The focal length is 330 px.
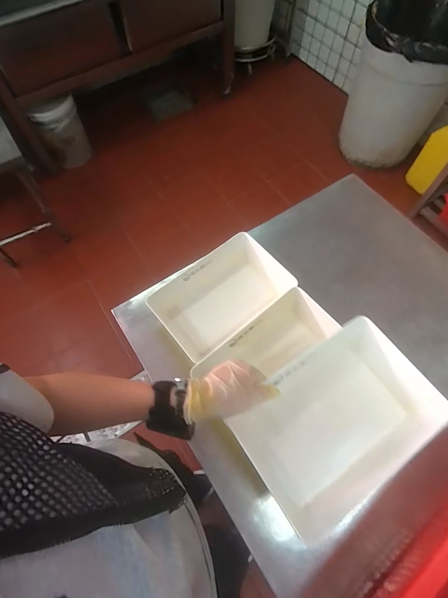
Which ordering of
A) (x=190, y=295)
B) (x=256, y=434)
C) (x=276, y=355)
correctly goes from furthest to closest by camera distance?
1. (x=190, y=295)
2. (x=276, y=355)
3. (x=256, y=434)

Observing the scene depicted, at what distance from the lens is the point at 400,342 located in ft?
2.463

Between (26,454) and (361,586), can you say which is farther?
(361,586)

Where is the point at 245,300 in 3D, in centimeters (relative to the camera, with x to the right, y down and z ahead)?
(5.1, 0.4, 77.4)

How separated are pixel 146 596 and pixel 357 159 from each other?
221.9cm

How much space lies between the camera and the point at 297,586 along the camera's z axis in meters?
0.559

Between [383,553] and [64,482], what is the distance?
0.592m

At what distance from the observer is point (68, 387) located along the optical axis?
438 mm

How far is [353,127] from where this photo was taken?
1861 mm

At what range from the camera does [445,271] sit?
2.735 feet

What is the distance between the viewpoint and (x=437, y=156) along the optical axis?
1.777 m

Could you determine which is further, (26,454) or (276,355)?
(276,355)

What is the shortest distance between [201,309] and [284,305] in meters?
0.198

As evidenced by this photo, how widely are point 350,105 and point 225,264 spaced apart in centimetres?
155.0

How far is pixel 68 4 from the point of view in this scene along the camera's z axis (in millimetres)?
1550

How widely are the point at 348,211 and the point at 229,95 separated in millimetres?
2094

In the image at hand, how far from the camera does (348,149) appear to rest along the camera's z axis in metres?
1.967

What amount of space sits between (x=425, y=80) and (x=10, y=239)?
2.159 meters

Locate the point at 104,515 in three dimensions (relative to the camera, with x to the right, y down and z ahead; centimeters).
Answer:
(-10.2, 18.5, 28.0)

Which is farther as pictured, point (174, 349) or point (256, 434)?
point (174, 349)

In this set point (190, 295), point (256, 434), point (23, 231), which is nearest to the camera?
point (256, 434)

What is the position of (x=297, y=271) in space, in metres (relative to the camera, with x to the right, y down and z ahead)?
(0.179, -0.067, 0.794)

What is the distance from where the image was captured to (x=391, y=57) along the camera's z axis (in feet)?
4.846
